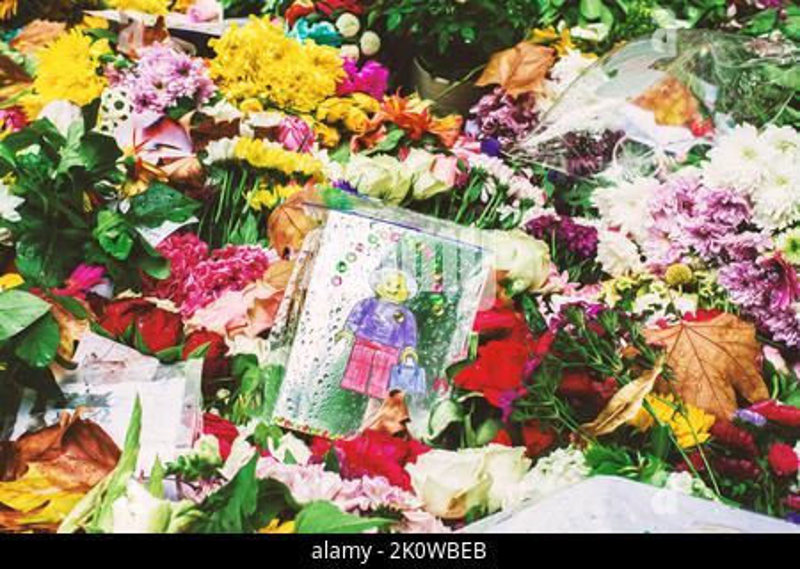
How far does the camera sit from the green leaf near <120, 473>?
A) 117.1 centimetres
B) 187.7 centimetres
A
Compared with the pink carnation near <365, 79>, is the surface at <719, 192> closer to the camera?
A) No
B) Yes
B
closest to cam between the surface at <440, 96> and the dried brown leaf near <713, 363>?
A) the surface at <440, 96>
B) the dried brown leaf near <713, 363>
B
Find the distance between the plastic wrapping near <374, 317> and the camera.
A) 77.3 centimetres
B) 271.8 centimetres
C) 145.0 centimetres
C
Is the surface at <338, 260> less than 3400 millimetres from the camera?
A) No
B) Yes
B
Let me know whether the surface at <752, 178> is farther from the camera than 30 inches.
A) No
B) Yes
B
